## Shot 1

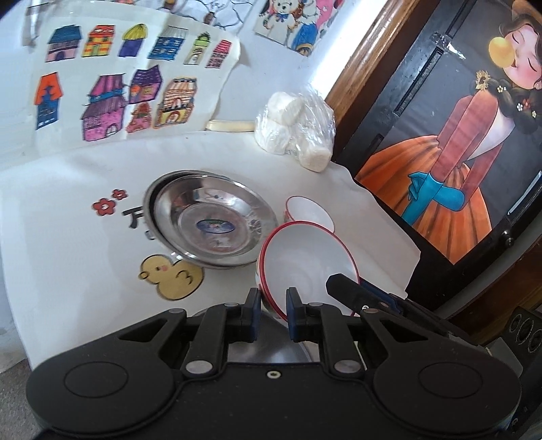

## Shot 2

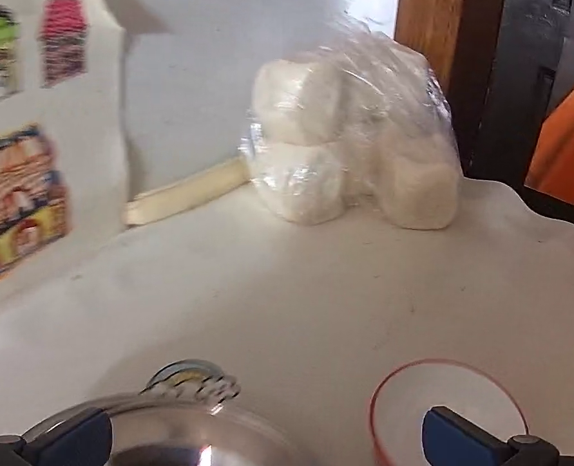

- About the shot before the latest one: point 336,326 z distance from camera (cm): 8.2
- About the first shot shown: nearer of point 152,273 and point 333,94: point 152,273
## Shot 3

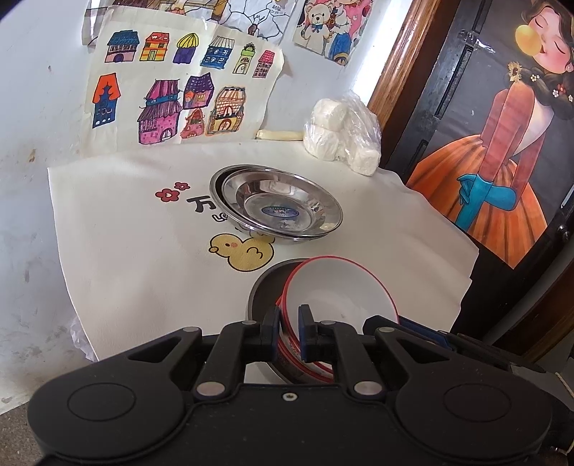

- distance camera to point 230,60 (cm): 38.2
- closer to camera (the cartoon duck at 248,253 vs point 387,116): cartoon duck at 248,253
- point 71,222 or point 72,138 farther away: point 72,138
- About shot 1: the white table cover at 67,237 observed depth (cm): 21.1
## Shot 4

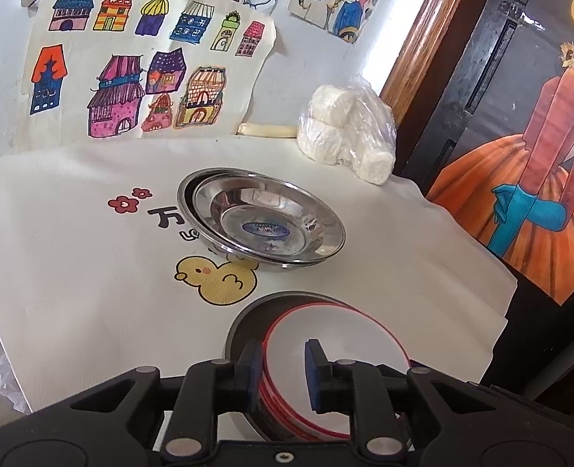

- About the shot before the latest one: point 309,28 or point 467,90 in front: point 309,28
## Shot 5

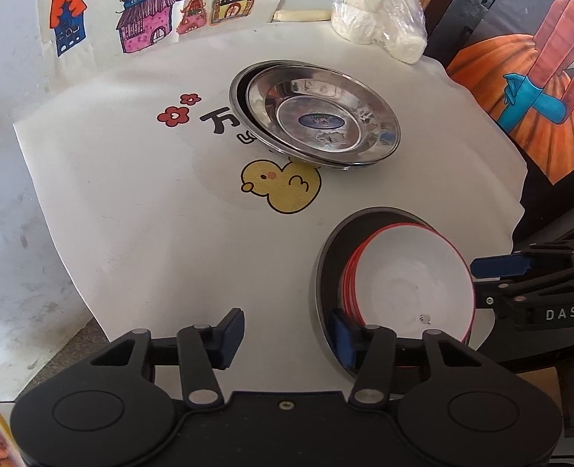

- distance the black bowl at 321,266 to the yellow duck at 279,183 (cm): 10.6
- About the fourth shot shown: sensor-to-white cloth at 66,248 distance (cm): 24.0
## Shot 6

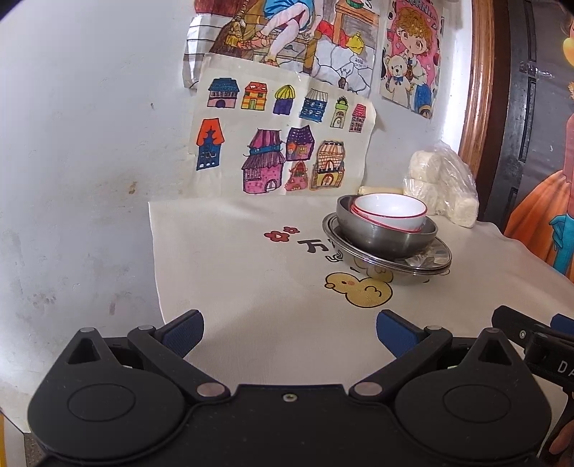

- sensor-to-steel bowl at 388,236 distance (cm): 25.9
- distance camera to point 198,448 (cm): 4.0
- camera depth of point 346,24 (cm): 37.5
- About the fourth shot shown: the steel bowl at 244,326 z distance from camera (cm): 18.2
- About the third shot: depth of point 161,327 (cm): 18.6
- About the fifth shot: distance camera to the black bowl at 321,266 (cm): 15.2
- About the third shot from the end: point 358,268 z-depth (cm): 38.2
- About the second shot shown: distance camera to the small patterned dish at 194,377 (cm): 27.7
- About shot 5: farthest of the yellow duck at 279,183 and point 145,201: yellow duck at 279,183
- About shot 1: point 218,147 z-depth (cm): 47.4
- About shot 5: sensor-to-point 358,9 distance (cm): 37.6
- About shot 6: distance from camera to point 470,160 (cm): 62.1
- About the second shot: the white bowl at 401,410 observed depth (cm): 23.7
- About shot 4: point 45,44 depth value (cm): 25.7
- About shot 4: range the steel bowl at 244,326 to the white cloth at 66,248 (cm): 17.3
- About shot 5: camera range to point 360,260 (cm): 15.1
